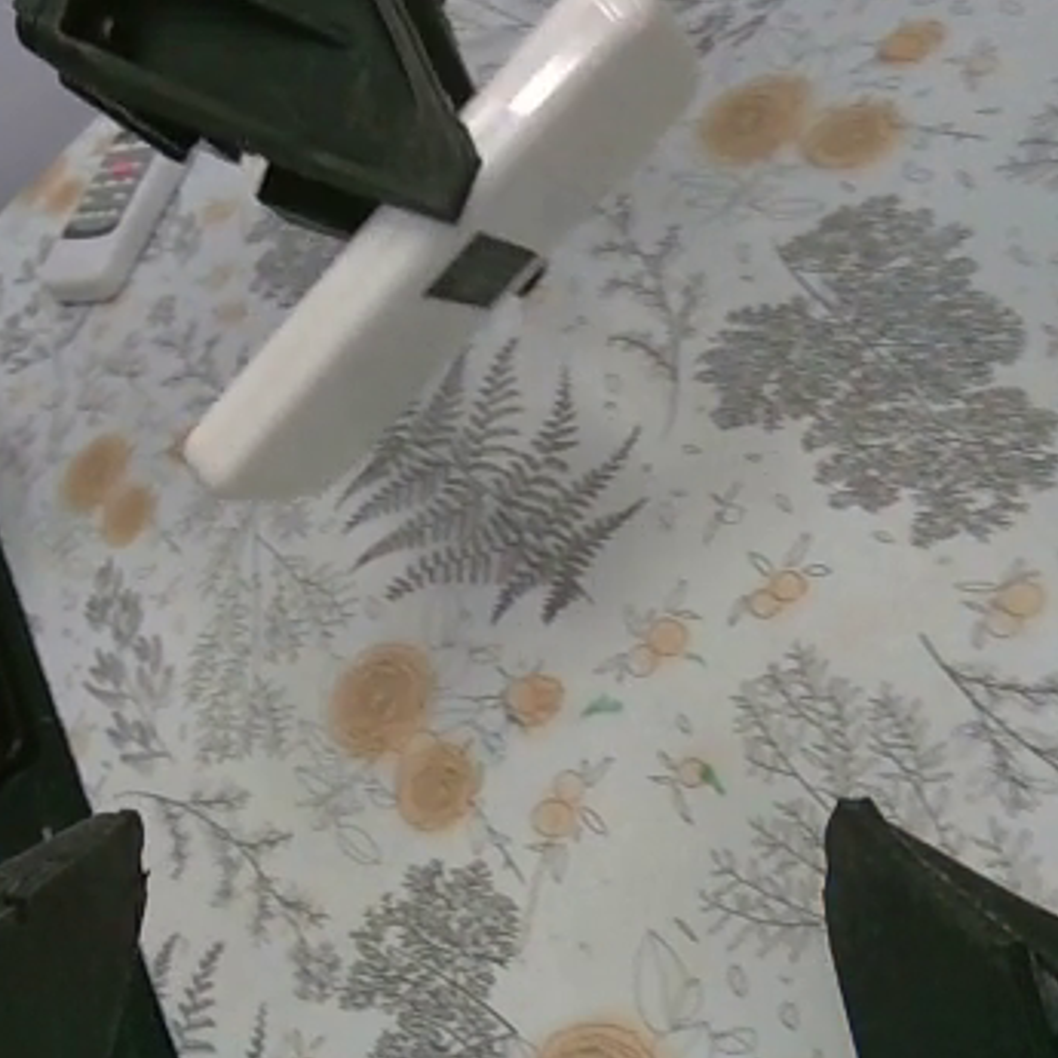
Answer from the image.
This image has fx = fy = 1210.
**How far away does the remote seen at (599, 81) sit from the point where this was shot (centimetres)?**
21.9

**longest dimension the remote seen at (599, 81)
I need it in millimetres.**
127

